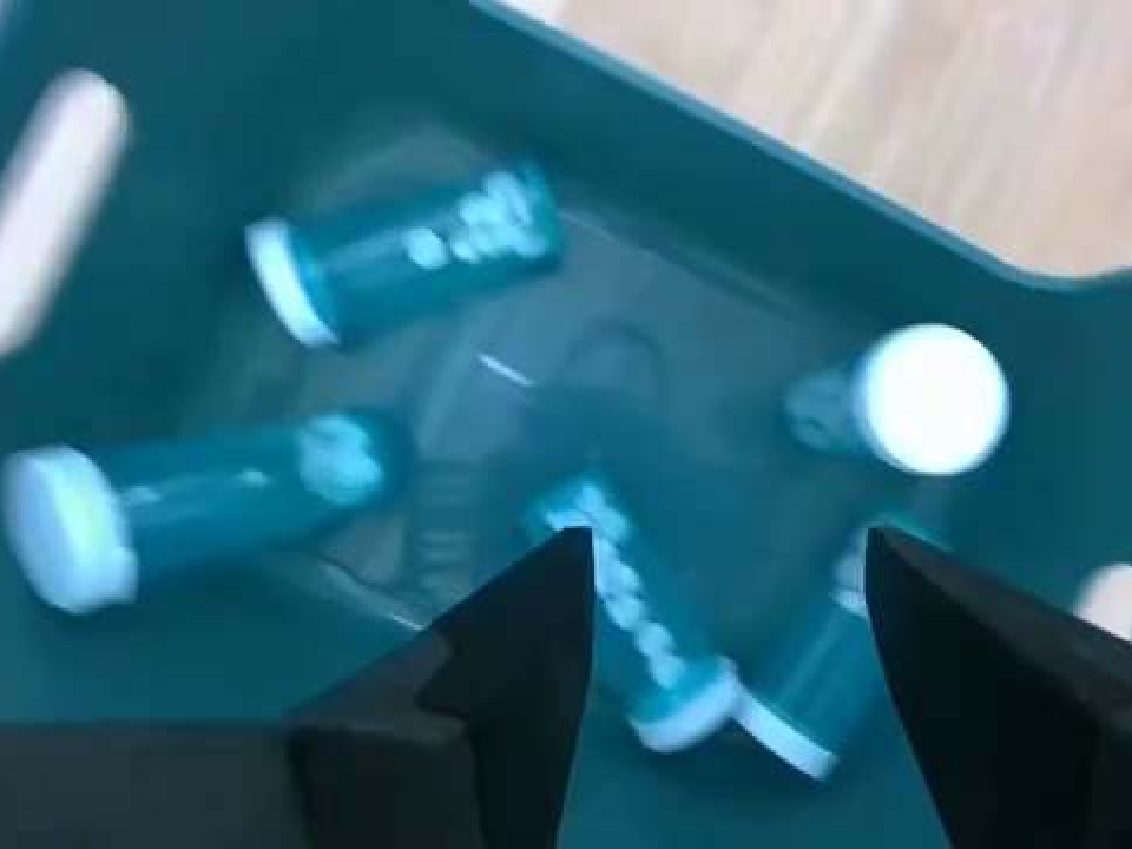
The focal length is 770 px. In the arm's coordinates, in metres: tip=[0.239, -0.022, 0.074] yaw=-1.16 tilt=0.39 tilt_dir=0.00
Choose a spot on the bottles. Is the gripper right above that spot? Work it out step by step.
Bottles: pixel (413, 248)
Going straight down, the gripper lands at: (652, 512)
Offset right in the image ~ -0.055 m
Offset up in the image ~ 0.060 m
Image right, in the arm's axes = (cos(yaw), sin(yaw)) = (cos(-1.16), sin(-1.16)) = (0.399, -0.917)
Image up, in the arm's axes = (-sin(yaw), cos(yaw)) = (0.917, 0.399)
Move = offset right * image right + offset up * image up = -0.055 * (0.399, -0.917) + 0.060 * (0.917, 0.399) = (0.033, 0.074) m
Goal = tip + move = (0.239, -0.022) + (0.033, 0.074) = (0.272, 0.052) m
Distance to move = sqrt(0.033**2 + 0.074**2) = 0.081 m
Lined up (within 0.02 m)? 0.081 >= 0.02, so no
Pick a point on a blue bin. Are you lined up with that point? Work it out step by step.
Blue bin: pixel (1130, 354)
Going straight down, the gripper lands at: (652, 512)
Offset right in the image ~ 0.080 m
Offset up in the image ~ 0.034 m
Image right, in the arm's axes = (cos(yaw), sin(yaw)) = (cos(-1.16), sin(-1.16)) = (0.399, -0.917)
Image up, in the arm's axes = (-sin(yaw), cos(yaw)) = (0.917, 0.399)
Move = offset right * image right + offset up * image up = 0.080 * (0.399, -0.917) + 0.034 * (0.917, 0.399) = (0.063, -0.060) m
Goal = tip + move = (0.239, -0.022) + (0.063, -0.060) = (0.302, -0.082) m
Distance to move = sqrt(0.063**2 + (-0.060)**2) = 0.087 m
Lined up (within 0.02 m)? 0.087 >= 0.02, so no
